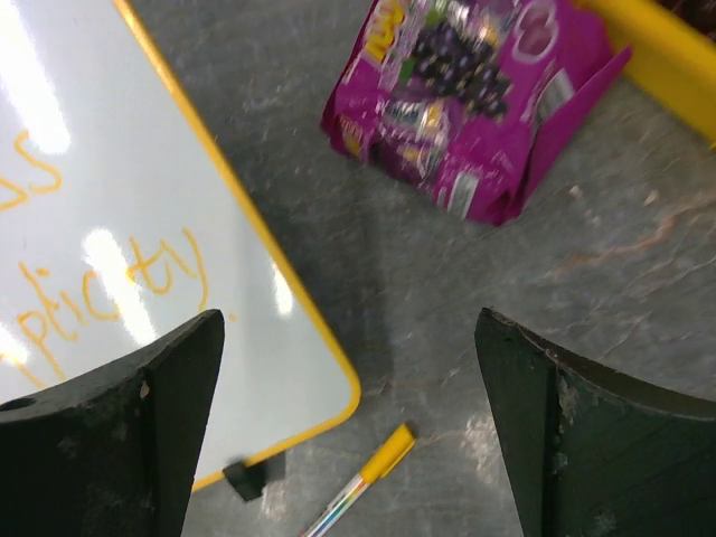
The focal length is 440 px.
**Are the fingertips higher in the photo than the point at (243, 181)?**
no

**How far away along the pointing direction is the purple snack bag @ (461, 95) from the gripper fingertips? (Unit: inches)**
approx. 6.6in

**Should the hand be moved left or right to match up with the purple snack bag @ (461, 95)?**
right

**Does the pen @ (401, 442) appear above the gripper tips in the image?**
no

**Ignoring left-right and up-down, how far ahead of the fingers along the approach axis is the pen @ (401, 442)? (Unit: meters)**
approx. 0.011m

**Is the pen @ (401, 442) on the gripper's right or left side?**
right

